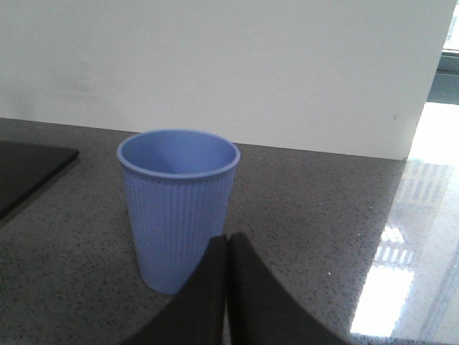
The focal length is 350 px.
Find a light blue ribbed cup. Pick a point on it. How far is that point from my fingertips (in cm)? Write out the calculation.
Where the fingertips would meet: pixel (234, 260), depth ≈ 11.7 cm
Light blue ribbed cup: pixel (190, 187), depth ≈ 20.5 cm
Forward = object depth − fingertip depth = 20.5 − 11.7 = 8.8 cm
Right of the fingertips ≈ -2.5 cm
Down from the fingertips ≈ -1.9 cm
Distance = √(forward² + right² + down²) = √(8.8² + (-2.5)² + (-1.9)²) = 9.3 cm
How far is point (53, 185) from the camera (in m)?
0.394
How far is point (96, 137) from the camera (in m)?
0.523
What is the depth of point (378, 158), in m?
0.534
